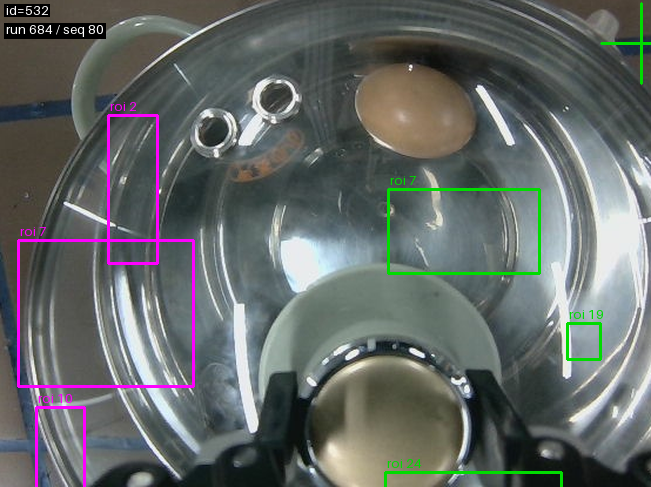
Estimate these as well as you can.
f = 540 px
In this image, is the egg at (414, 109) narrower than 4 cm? no
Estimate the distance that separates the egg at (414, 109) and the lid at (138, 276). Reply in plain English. As the crow flies, the egg at (414, 109) to the lid at (138, 276) is 14 cm.
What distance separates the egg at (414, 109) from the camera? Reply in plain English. The picture puts the egg at (414, 109) at a depth of 24 cm.
